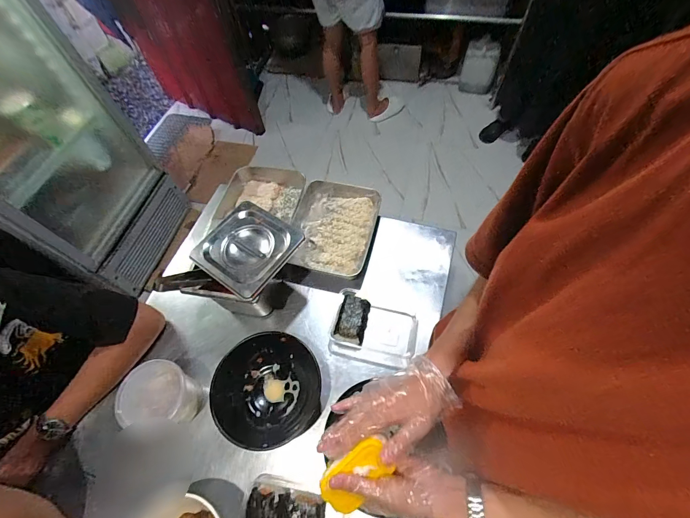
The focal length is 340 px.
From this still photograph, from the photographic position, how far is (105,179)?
4.616 ft

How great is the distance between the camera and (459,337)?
0.472 metres

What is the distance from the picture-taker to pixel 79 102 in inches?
49.55

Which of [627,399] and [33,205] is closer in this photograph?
[627,399]

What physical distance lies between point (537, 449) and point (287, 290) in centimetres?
54.4

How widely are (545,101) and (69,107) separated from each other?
7.711 ft

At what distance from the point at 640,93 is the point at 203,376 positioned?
2.497 ft

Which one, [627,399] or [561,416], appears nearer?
[627,399]

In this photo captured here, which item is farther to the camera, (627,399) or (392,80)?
(392,80)

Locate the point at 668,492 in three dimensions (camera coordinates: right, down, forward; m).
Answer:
(0.210, 0.152, 0.220)

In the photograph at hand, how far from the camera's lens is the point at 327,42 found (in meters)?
2.240

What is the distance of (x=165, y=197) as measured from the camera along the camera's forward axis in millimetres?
1662

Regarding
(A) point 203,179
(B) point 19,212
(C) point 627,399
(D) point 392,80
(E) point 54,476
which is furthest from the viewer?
(D) point 392,80

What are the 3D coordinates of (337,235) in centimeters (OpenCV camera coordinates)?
(-1.8, -5.6, 80.8)

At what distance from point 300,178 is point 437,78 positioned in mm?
1965

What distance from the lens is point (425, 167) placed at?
2.074m

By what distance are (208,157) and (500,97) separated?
190.3 cm

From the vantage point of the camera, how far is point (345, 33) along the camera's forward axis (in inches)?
81.24

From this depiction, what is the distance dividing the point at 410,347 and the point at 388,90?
2105 mm

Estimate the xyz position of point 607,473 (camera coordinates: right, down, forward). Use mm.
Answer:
(207, 168, 267)

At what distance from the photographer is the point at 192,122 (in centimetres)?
221.0

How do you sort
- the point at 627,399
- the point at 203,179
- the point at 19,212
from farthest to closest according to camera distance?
the point at 203,179
the point at 19,212
the point at 627,399

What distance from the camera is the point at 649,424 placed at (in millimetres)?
222
